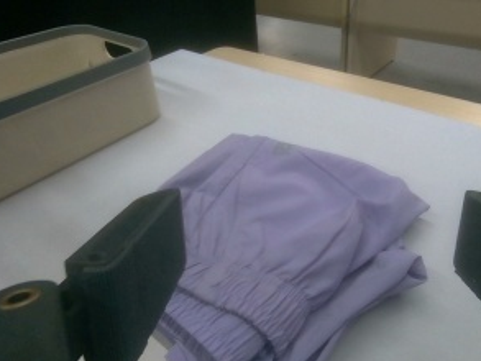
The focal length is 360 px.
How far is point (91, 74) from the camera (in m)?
0.357
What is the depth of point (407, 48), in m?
2.483
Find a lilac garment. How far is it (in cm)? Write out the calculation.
Pixel: (293, 212)
Edges: (162, 329), (337, 156)
Apparent size = sqrt((337 - 162)**2 + (329 - 156)**2) = 246 px
Physical size ~ 19.3 cm
Depth = focal length * physical size / apparent size = 360 * 19.3 / 246 = 28.2 cm
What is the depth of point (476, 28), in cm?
138.7
